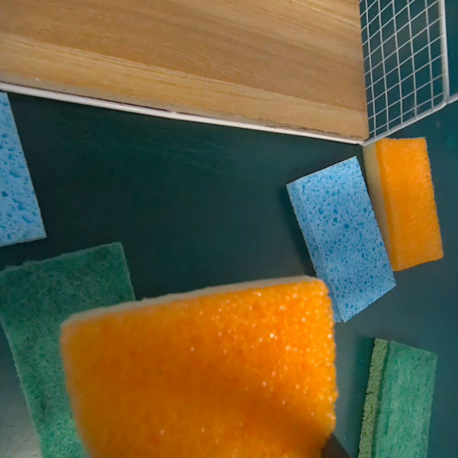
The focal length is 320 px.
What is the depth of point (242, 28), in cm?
24.3
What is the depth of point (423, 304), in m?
0.33
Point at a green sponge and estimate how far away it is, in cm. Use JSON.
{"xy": [401, 375], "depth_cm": 29.0}
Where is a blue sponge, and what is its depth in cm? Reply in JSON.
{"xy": [328, 196], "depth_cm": 27.0}
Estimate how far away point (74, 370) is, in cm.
7.0
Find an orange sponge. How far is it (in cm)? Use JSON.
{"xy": [201, 375], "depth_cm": 7.3}
